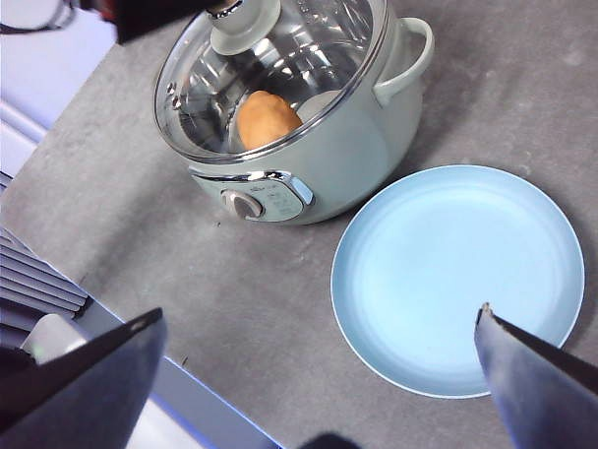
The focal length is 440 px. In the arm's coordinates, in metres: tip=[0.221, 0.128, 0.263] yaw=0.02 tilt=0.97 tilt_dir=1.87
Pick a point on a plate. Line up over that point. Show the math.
Plate: at (457, 277)
Where the gripper would land: (442, 434)
Offset right in the image ~ 0.030 m
Offset up in the image ~ 0.121 m
Image right, in the arm's axes = (cos(yaw), sin(yaw)) = (cos(0.02), sin(0.02)) = (1.000, 0.020)
Image up, in the arm's axes = (-sin(yaw), cos(yaw)) = (-0.020, 1.000)
Move = offset right * image right + offset up * image up = 0.030 * (1.000, 0.020) + 0.121 * (-0.020, 1.000) = (0.028, 0.122) m
New position = tip + move = (0.221, 0.128) + (0.028, 0.122) = (0.249, 0.250) m
Length of the move = sqrt(0.028**2 + 0.122**2) = 0.125 m
Lined up already (within 0.02 m)? 0.125 >= 0.02, so no
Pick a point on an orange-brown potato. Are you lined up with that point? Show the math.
Orange-brown potato: at (268, 117)
Where the gripper would land: (442, 434)
Offset right in the image ~ -0.109 m
Offset up in the image ~ 0.258 m
Image right, in the arm's axes = (cos(yaw), sin(yaw)) = (cos(0.02), sin(0.02)) = (1.000, 0.020)
Image up, in the arm's axes = (-sin(yaw), cos(yaw)) = (-0.020, 1.000)
Move = offset right * image right + offset up * image up = -0.109 * (1.000, 0.020) + 0.258 * (-0.020, 1.000) = (-0.114, 0.256) m
New position = tip + move = (0.221, 0.128) + (-0.114, 0.256) = (0.107, 0.384) m
Length of the move = sqrt((-0.114)**2 + 0.256**2) = 0.280 m
Lined up (within 0.02 m)? 0.280 >= 0.02, so no
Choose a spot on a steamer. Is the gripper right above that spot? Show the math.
Steamer: at (334, 159)
Where the gripper would land: (442, 434)
Offset right in the image ~ -0.049 m
Offset up in the image ~ 0.204 m
Image right, in the arm's axes = (cos(yaw), sin(yaw)) = (cos(0.02), sin(0.02)) = (1.000, 0.020)
Image up, in the arm's axes = (-sin(yaw), cos(yaw)) = (-0.020, 1.000)
Move = offset right * image right + offset up * image up = -0.049 * (1.000, 0.020) + 0.204 * (-0.020, 1.000) = (-0.053, 0.203) m
New position = tip + move = (0.221, 0.128) + (-0.053, 0.203) = (0.168, 0.331) m
Length of the move = sqrt((-0.053)**2 + 0.203**2) = 0.210 m
Lined up (within 0.02 m)? 0.210 >= 0.02, so no
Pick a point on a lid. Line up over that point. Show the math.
Lid: at (296, 59)
Where the gripper would land: (442, 434)
Offset right in the image ~ -0.104 m
Offset up in the image ~ 0.392 m
Image right, in the arm's axes = (cos(yaw), sin(yaw)) = (cos(0.02), sin(0.02)) = (1.000, 0.020)
Image up, in the arm's axes = (-sin(yaw), cos(yaw)) = (-0.020, 1.000)
Move = offset right * image right + offset up * image up = -0.104 * (1.000, 0.020) + 0.392 * (-0.020, 1.000) = (-0.112, 0.390) m
New position = tip + move = (0.221, 0.128) + (-0.112, 0.390) = (0.109, 0.518) m
Length of the move = sqrt((-0.112)**2 + 0.390**2) = 0.406 m
Lined up already (within 0.02 m)? 0.406 >= 0.02, so no
